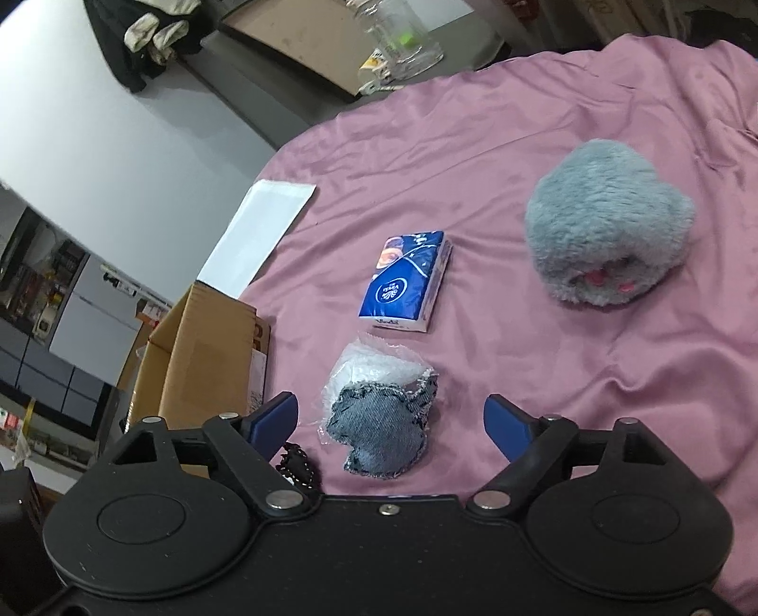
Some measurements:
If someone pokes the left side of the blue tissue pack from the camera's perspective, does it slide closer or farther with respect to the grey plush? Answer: closer
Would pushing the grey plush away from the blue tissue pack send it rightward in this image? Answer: yes
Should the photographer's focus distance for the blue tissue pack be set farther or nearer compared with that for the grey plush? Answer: farther
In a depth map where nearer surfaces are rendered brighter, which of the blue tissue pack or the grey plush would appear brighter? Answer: the grey plush
